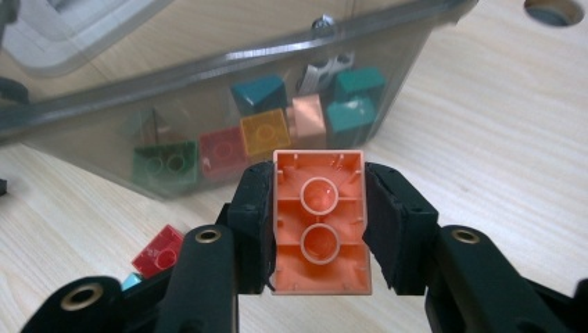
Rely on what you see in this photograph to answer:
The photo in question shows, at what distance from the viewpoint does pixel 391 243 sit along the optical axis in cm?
7.7

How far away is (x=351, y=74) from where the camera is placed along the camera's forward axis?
0.147 m

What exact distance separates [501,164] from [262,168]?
20.4 centimetres

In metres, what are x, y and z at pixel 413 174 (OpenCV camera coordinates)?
(0.089, 0.006, 0.223)

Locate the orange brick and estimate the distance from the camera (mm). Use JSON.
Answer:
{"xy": [319, 224], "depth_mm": 96}

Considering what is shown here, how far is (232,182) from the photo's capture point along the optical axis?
0.755ft

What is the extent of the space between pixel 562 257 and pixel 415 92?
0.500 ft

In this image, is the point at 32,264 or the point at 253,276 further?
the point at 32,264

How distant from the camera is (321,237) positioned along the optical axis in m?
0.097

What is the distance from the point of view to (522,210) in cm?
20.5

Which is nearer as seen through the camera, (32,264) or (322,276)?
(322,276)

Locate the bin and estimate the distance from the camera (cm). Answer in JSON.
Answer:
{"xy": [89, 117], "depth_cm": 10.7}

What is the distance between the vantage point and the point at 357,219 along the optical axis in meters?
0.102

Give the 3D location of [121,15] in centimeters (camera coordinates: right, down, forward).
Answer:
(-18.4, -16.1, 32.0)

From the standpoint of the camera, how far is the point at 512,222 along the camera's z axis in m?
0.202

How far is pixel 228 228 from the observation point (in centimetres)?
7.3

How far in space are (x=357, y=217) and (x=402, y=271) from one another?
0.029 meters

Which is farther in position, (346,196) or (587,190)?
(587,190)

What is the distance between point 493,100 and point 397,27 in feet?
0.599
